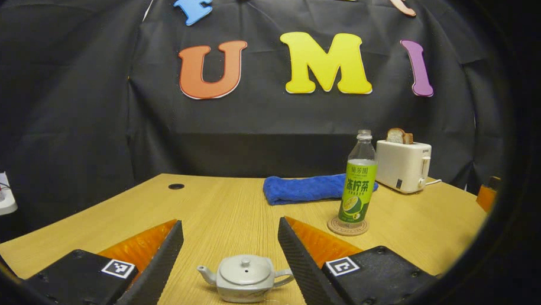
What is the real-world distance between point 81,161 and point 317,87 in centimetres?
97.0

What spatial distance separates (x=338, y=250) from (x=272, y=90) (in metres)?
0.642

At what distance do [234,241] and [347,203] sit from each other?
0.210 m

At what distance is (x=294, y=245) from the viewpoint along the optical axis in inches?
4.31

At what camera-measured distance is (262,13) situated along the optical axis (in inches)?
24.74

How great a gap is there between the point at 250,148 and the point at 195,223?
1.287 feet

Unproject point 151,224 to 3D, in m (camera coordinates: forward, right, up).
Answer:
(0.294, -0.227, -0.168)

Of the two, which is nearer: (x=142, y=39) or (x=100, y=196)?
(x=100, y=196)

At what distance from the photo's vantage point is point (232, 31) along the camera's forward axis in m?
0.655

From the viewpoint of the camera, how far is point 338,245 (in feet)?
0.334

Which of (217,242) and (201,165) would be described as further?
(201,165)

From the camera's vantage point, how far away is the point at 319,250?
0.100 m

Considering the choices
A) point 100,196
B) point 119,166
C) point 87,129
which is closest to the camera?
point 87,129

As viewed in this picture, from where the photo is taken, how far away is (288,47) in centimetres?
63.2

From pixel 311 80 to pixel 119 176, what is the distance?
911mm

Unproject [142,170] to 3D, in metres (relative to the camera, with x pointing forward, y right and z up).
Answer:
(0.713, -0.577, -0.103)

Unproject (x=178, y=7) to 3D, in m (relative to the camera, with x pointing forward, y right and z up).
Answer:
(0.649, -0.440, 0.909)

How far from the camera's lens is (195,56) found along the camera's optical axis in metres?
0.671

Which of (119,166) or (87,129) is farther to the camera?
(119,166)

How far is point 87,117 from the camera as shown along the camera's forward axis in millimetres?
473

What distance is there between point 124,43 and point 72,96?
422mm

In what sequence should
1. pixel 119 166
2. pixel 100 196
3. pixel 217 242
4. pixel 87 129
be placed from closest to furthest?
pixel 217 242
pixel 87 129
pixel 100 196
pixel 119 166

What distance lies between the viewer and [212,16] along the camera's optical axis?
0.652 m
